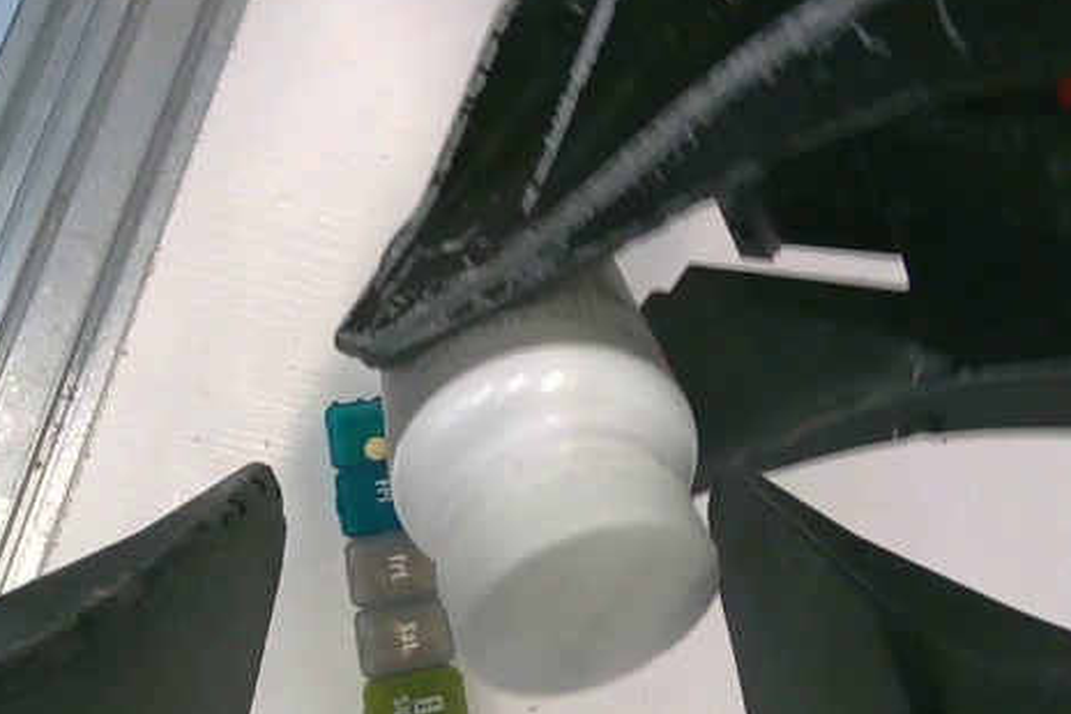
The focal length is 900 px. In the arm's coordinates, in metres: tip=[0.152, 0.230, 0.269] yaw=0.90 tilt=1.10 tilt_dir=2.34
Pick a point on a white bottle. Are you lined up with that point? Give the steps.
White bottle: pixel (542, 436)
Spot straight below the gripper: (499, 485)
Offset right in the image ≈ 0.000 m
Offset up in the image ≈ 0.005 m
Image right, in the arm's axes = (cos(yaw), sin(yaw)) = (cos(0.90), sin(0.90)) = (0.622, 0.783)
Image up, in the arm's axes = (-sin(yaw), cos(yaw)) = (-0.783, 0.622)
Move = offset right × image right + offset up × image up = 0.000 × (0.622, 0.783) + 0.005 × (-0.783, 0.622) = (-0.004, 0.003) m
Target = tip + move = (0.152, 0.230) + (-0.004, 0.003) = (0.148, 0.233) m
Length of the move = √((-0.004)² + 0.003²) = 0.005 m
Lined up (within 0.02 m)? 0.005 < 0.02, so yes
